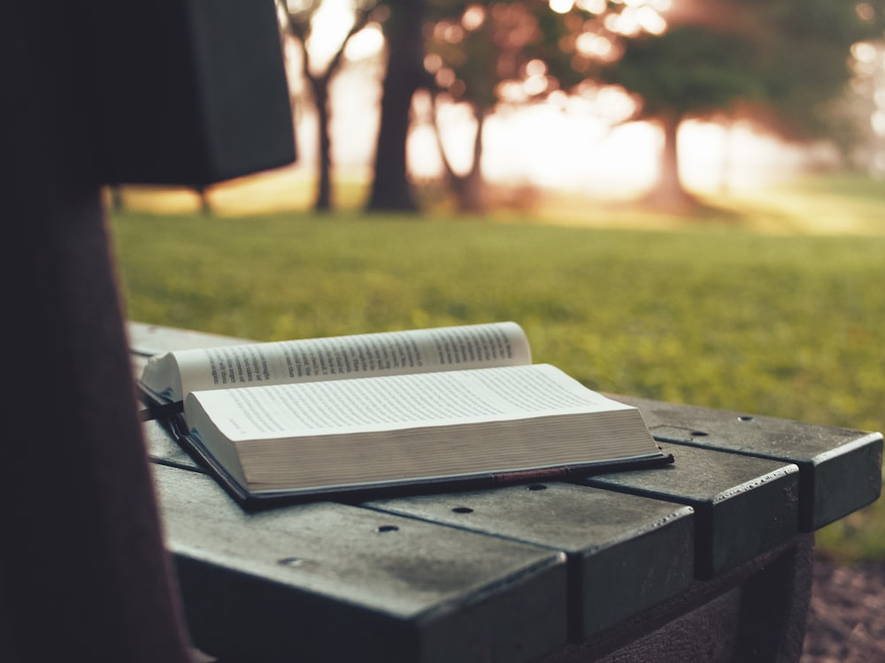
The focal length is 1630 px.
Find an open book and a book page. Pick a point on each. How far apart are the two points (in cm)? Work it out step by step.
Open book: at (388, 415), depth ≈ 73.4 cm
Book page: at (394, 403), depth ≈ 76.0 cm
Gap in the image plane ≈ 0.5 cm
Depth gap = 76.0 - 73.4 = 2.6 cm
Straight-line distance = √(gap in the image plane² + depth gap²) = √(0.5² + 2.6²) = 2.6 cm
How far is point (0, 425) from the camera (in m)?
0.484
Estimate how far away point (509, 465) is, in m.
0.713
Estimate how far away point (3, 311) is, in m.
0.481
